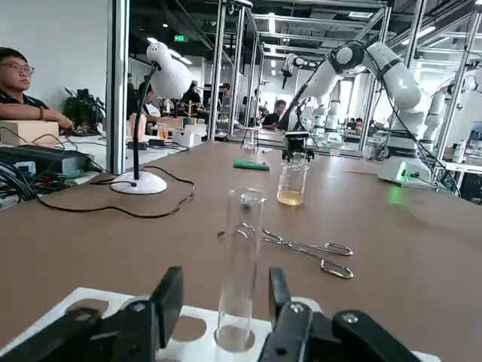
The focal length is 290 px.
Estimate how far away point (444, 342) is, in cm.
31.5
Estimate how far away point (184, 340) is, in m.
0.155
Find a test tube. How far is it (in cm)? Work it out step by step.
Location: (243, 229)
Edge pixels: (224, 268), (256, 272)
Apparent span = √((256 - 224)² + (272 - 268)²) = 32 px
Actual span ≈ 1.5 cm
Depth = focal length · actual span / apparent span = 290 · 1.5 / 32 = 13.6 cm
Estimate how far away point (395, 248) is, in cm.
54.9
